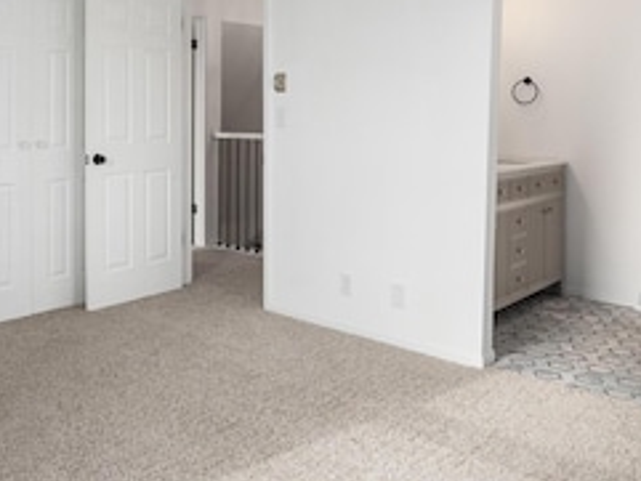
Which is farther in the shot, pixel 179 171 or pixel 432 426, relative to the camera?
pixel 179 171

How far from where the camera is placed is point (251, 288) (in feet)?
16.9

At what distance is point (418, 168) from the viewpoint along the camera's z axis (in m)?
3.84

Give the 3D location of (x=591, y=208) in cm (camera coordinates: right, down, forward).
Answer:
(181, -28, 523)

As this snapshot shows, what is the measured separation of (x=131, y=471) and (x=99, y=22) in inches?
111

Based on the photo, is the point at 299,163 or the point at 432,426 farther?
the point at 299,163

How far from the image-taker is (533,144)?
5471 mm

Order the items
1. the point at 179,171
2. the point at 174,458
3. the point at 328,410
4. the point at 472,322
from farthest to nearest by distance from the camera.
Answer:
the point at 179,171 > the point at 472,322 > the point at 328,410 > the point at 174,458

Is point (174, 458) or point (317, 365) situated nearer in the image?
point (174, 458)

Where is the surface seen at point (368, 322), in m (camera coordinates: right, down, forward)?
(0.23, 0.43, 4.20)

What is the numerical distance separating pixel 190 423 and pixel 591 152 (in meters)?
3.54

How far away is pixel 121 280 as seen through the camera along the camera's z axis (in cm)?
460

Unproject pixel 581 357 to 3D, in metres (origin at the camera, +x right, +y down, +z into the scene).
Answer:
(1.29, 0.55, 4.05)

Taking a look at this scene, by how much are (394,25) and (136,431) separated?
2.42 metres

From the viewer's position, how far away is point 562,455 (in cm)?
293

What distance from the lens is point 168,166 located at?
4.83 m

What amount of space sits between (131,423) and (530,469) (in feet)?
4.90

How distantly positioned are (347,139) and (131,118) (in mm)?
1488

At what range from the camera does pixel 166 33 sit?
463 centimetres

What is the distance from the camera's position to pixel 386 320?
4.12 meters

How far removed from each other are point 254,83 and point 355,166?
3.25 metres

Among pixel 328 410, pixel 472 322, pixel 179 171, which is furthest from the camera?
pixel 179 171

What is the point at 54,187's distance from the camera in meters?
4.33
